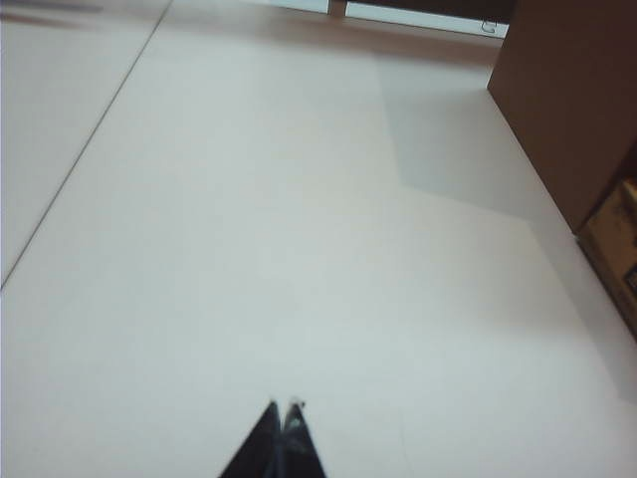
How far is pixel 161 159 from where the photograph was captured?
1.081ft

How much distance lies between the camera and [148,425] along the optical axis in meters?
0.196

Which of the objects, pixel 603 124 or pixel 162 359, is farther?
pixel 603 124

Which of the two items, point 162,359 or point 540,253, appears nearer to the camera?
point 162,359

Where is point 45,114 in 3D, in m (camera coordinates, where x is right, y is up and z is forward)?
(-0.217, 0.097, 0.350)

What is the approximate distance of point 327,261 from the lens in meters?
0.281

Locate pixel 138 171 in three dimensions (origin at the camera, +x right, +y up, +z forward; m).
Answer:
(-0.131, 0.048, 0.316)

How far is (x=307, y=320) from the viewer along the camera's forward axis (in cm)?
24.8

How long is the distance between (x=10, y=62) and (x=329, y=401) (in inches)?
16.09

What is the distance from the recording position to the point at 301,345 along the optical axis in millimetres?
235

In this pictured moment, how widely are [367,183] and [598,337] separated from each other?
18.1cm

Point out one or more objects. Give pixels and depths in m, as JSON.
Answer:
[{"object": "upright brown cardboard box", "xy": [577, 90], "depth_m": 0.342}]

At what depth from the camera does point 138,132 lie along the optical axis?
0.349 meters

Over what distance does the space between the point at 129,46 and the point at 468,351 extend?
425 mm

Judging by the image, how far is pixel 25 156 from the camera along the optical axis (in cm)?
31.1

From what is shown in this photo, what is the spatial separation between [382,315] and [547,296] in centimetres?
11.3

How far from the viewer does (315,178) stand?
34.0 centimetres

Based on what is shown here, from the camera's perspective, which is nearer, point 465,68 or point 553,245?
point 553,245
